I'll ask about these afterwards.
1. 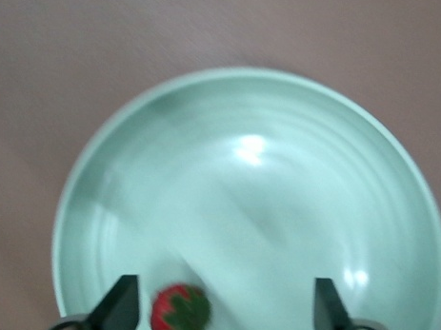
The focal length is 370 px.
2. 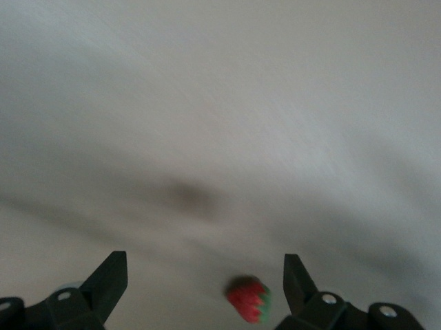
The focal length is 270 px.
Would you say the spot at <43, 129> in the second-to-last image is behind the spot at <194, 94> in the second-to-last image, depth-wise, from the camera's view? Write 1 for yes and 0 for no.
1
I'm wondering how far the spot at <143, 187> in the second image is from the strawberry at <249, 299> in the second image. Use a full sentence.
The segment joining the strawberry at <249, 299> in the second image and the spot at <143, 187> in the second image has a length of 13 centimeters.
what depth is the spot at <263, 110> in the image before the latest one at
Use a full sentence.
The spot at <263, 110> in the image before the latest one appears at a camera distance of 19 centimeters.
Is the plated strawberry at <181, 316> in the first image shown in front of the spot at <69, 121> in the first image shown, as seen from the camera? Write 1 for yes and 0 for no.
1
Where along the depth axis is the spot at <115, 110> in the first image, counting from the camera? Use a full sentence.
The spot at <115, 110> in the first image sits 22 centimeters from the camera.
